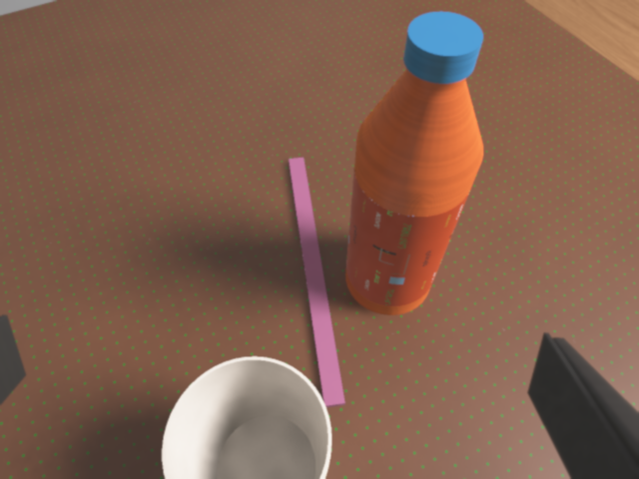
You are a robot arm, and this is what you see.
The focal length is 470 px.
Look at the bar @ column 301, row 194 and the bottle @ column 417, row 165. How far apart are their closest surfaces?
~17 mm
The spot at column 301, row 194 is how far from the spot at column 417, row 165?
~190 mm
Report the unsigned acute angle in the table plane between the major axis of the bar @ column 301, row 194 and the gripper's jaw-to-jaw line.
~80°
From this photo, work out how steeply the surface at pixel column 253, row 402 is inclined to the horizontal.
~83°
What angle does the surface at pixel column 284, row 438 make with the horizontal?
~0°
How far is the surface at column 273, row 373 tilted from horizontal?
~88°
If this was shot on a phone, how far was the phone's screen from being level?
~33°
